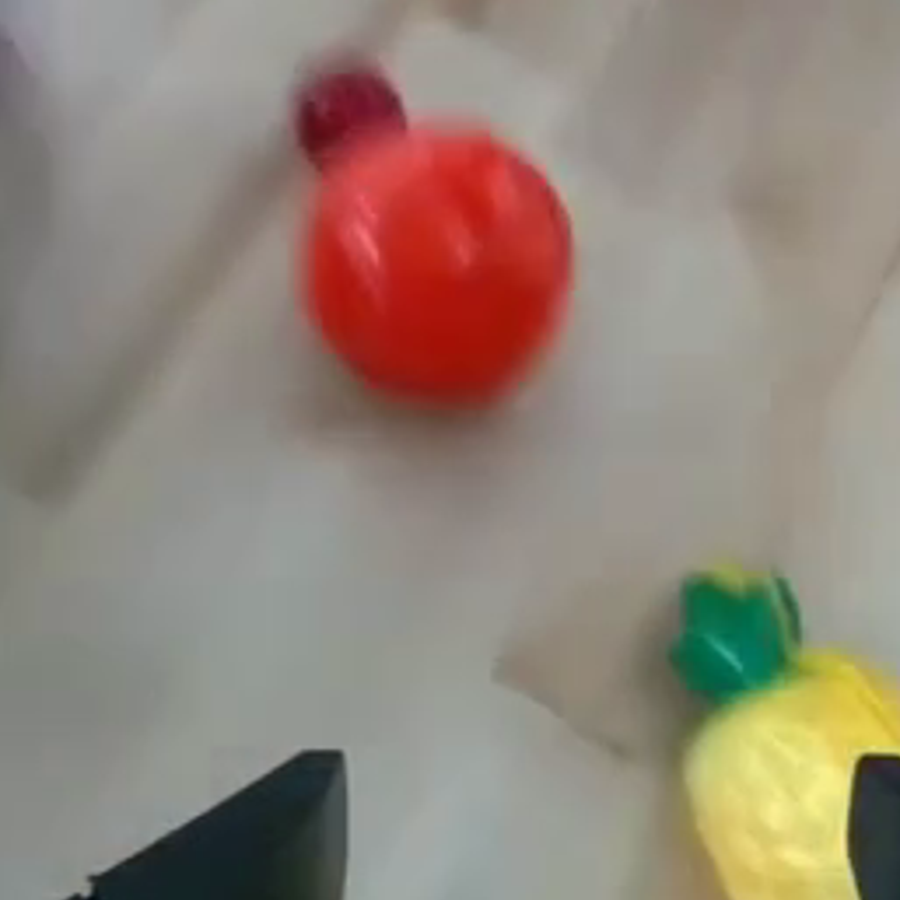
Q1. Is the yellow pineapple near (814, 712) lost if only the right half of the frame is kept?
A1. No

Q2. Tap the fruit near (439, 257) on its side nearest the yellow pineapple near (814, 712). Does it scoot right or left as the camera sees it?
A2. Left

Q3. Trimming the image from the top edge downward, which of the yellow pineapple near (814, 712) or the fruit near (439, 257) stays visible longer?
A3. The yellow pineapple

